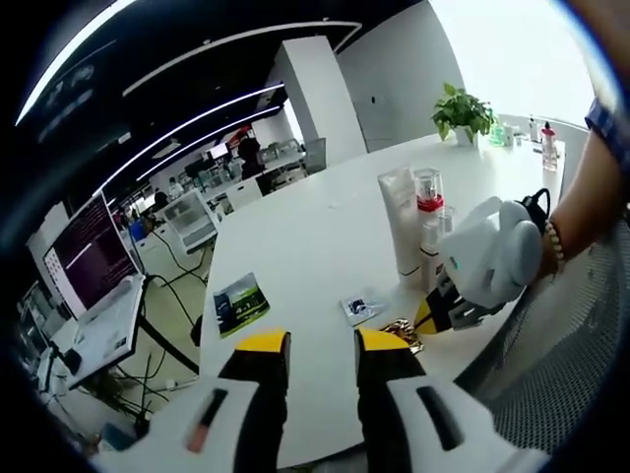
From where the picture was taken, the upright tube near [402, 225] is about 24.7 centimeters away.
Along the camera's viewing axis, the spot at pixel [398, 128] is 288.8 centimeters out.
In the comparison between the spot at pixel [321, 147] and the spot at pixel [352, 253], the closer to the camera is the spot at pixel [352, 253].
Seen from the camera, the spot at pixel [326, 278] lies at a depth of 39.6 centimeters.
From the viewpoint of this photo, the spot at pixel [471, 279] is 10.8 centimeters away.
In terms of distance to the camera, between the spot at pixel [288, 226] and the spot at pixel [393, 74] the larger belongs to the spot at pixel [393, 74].
